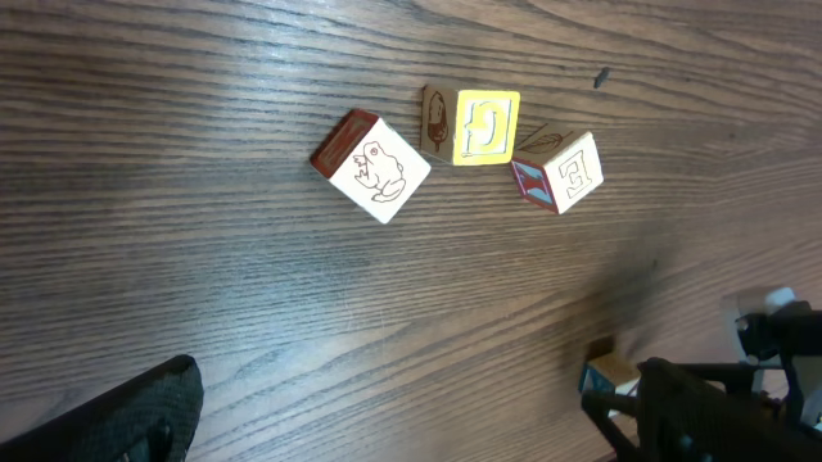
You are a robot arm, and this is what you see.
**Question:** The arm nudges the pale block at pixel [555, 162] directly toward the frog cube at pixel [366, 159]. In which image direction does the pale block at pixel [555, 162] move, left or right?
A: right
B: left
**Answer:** B

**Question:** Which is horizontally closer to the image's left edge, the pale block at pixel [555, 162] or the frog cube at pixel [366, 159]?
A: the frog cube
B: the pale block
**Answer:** A

